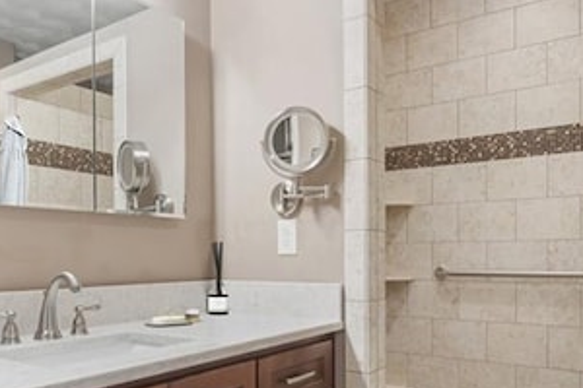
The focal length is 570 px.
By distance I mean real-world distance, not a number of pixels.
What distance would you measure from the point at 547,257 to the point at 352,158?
1768 millimetres

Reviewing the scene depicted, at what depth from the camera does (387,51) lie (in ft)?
12.6

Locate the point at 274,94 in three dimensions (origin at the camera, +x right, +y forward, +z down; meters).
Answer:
(-0.07, 2.23, -0.37)

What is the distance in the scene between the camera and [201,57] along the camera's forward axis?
239cm

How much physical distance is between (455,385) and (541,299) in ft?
2.33

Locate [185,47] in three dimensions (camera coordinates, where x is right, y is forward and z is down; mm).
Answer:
(-432, 2317, -577)

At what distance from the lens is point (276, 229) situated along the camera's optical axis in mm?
2163

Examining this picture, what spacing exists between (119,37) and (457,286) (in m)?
2.43

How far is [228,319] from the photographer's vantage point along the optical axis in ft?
6.66

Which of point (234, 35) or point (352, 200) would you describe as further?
point (234, 35)

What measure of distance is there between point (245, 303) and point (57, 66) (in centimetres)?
108

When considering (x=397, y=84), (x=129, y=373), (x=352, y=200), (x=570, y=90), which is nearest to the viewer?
(x=129, y=373)

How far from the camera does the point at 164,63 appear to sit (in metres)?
2.22

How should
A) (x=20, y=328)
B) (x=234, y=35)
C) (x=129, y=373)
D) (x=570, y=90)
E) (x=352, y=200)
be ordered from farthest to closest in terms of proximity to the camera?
(x=570, y=90) → (x=234, y=35) → (x=352, y=200) → (x=20, y=328) → (x=129, y=373)

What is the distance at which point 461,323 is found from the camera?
344 centimetres

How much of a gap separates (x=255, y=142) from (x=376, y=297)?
0.78 metres

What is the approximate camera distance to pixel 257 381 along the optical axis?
152 cm

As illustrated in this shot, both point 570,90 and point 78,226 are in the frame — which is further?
point 570,90

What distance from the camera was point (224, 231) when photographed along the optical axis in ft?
7.66

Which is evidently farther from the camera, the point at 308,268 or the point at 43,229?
the point at 308,268

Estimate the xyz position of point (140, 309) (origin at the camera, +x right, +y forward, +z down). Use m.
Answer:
(-0.55, 1.98, 0.42)

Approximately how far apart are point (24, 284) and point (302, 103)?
115 cm

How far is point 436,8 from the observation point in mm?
3694
